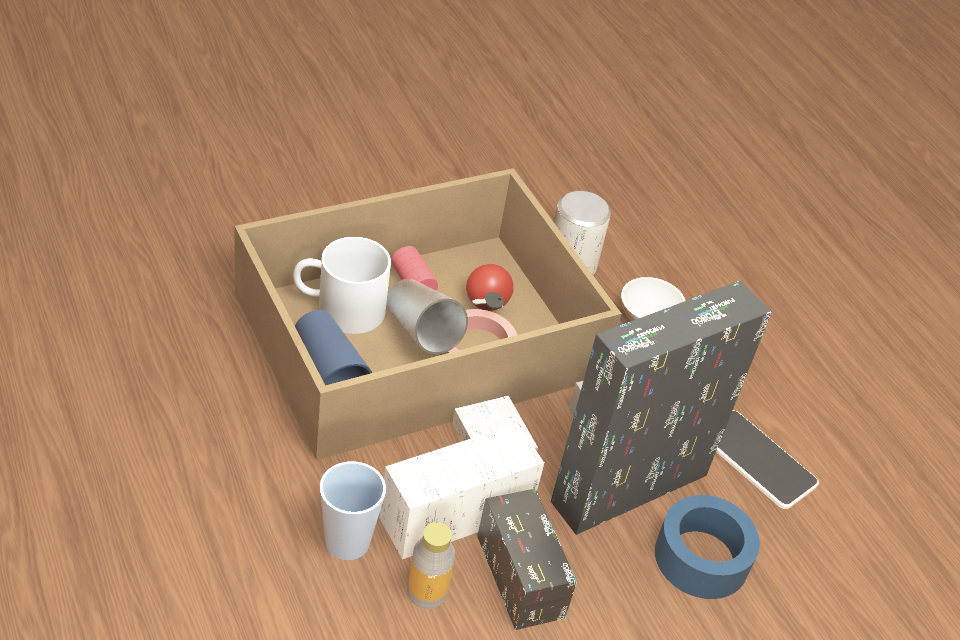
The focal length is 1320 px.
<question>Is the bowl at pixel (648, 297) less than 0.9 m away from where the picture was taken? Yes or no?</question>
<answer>No.</answer>
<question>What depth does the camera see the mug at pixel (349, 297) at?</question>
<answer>1.67 m.</answer>
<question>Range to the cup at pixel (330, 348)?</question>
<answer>1.60 m.</answer>
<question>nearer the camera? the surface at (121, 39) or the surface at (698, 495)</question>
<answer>The surface at (698, 495).</answer>
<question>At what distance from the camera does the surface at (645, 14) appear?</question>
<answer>2.39 m.</answer>
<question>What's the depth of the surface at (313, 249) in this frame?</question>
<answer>1.74 m.</answer>
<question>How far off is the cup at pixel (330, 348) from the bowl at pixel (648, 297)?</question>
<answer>0.48 m.</answer>
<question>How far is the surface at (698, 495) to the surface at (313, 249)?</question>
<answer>0.60 m.</answer>
